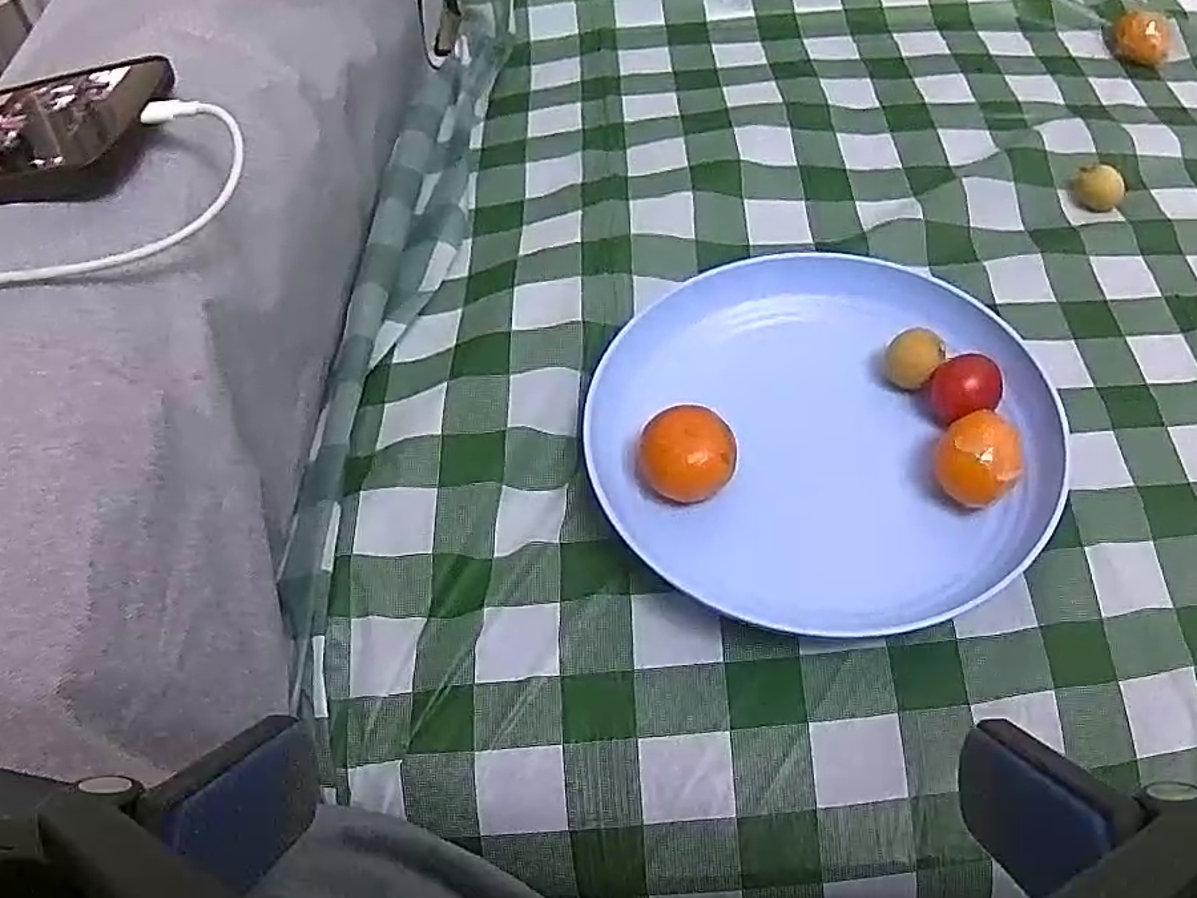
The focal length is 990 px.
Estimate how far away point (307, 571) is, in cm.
37.4
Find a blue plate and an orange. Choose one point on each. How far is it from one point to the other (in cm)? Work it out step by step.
Blue plate: pixel (777, 592), depth: about 37.1 cm
Orange: pixel (688, 454), depth: about 38.0 cm
Gap in the image plane: about 6.2 cm
Depth gap = 38.0 - 37.1 = 0.9 cm
Total distance = sqrt(gap in the image plane^2 + depth gap^2) = sqrt(6.2^2 + 0.9^2) = 6.3 cm
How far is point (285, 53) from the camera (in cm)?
41.2
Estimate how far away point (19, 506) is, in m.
0.25
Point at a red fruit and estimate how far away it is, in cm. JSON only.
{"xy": [964, 385], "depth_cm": 39.8}
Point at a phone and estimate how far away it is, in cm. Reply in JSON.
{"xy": [8, 144], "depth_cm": 31.5}
